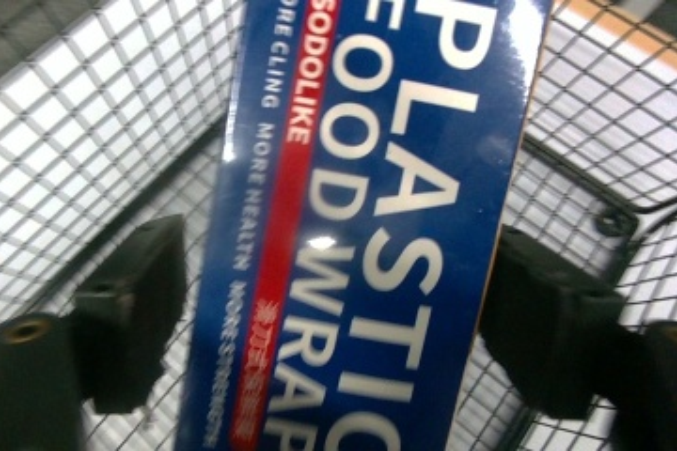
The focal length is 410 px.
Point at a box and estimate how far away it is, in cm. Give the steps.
Location: (341, 247)
Opposite edges: (215, 200), (493, 247)
Size in the image = √((493 − 215)² + (247 − 200)²) = 282 px
Physical size ≈ 4.2 cm
Depth = focal length × physical size / size in the image = 410 × 4.2 / 282 = 6.1 cm
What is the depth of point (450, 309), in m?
0.061
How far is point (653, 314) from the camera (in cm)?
19.8
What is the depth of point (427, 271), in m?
0.060
